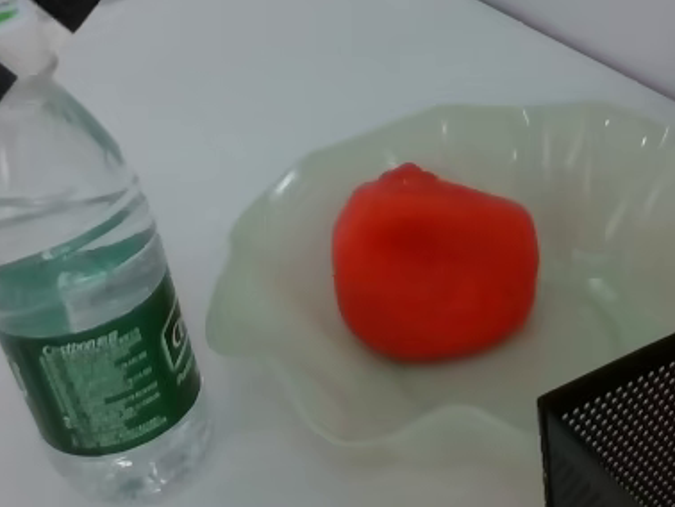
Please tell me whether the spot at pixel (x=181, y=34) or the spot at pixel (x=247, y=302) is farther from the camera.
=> The spot at pixel (x=181, y=34) is deeper.
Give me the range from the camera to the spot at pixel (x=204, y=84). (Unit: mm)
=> About 687mm from the camera.
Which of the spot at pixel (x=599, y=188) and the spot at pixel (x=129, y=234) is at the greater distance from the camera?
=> The farther one is the spot at pixel (x=599, y=188).
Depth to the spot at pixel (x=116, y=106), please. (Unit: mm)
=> Its depth is about 680mm.
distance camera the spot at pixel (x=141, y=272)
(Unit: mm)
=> About 361mm.
